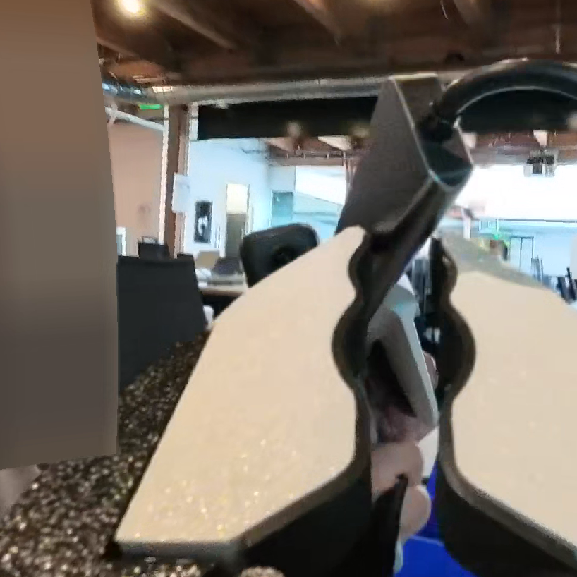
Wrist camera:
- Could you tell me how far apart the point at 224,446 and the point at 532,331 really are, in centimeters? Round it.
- 5 centimeters or so.
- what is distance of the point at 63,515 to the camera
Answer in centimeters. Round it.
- 7 centimeters from the camera.
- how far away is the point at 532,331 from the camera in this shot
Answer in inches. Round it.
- Estimated at 3 inches.
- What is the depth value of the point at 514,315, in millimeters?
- I'd say 93 millimeters.
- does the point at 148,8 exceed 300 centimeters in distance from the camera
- yes
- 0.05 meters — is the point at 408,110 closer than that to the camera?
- no
